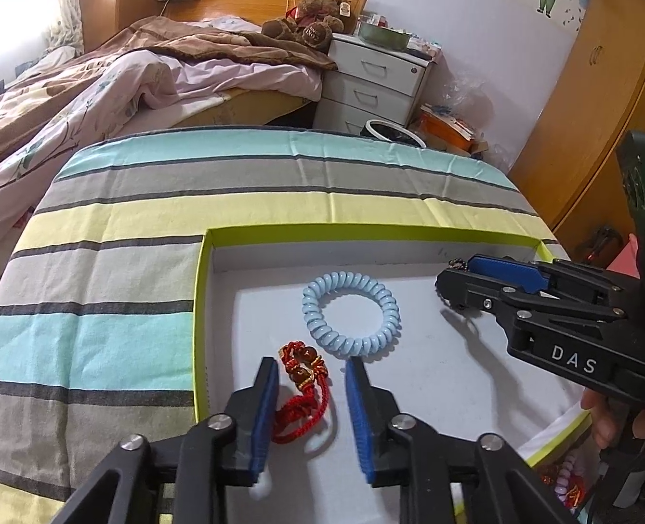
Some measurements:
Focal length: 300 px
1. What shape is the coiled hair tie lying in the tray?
A round ring
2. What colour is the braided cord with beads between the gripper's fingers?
Red
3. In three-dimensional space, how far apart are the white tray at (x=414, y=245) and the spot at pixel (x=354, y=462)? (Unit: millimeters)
137
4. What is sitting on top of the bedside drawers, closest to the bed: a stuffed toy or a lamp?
A stuffed toy
